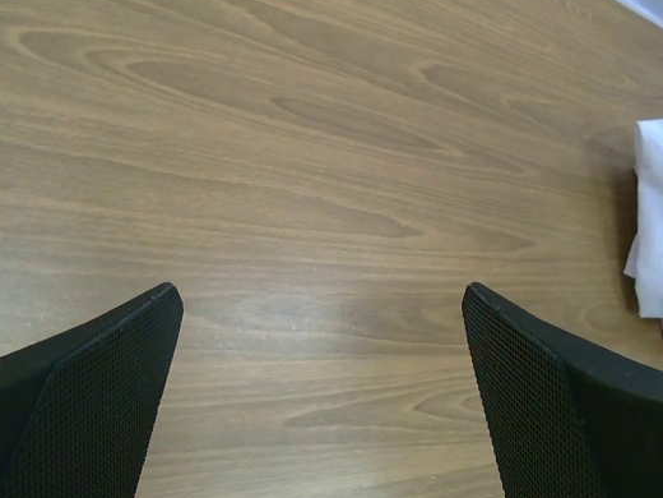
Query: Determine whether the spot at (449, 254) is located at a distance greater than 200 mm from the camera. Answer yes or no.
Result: Yes.
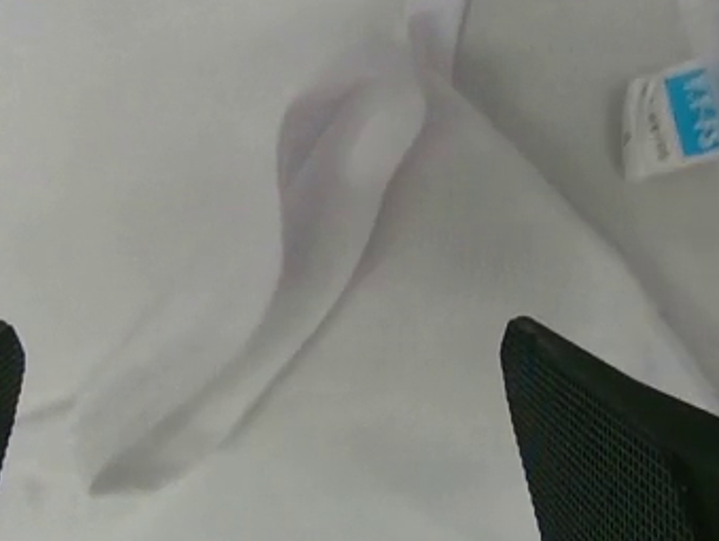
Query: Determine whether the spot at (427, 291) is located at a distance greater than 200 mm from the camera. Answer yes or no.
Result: Yes.
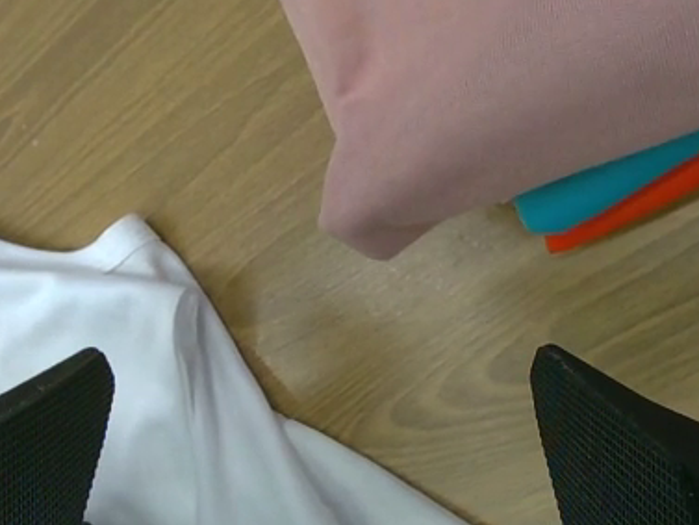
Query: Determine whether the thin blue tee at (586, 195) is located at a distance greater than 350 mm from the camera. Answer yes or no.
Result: No.
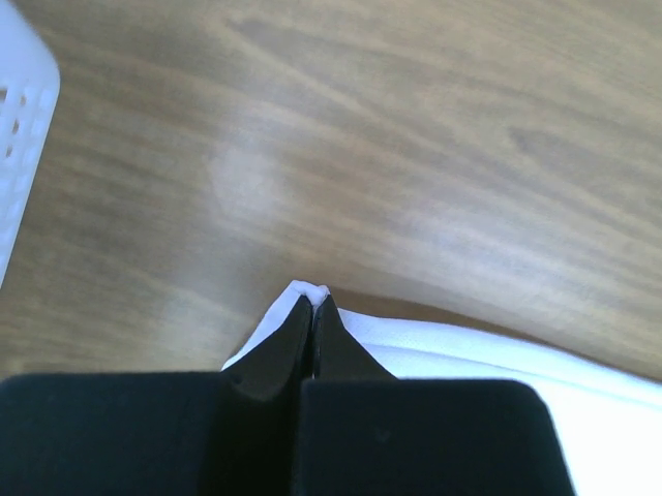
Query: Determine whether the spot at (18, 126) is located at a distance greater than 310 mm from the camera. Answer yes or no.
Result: No.
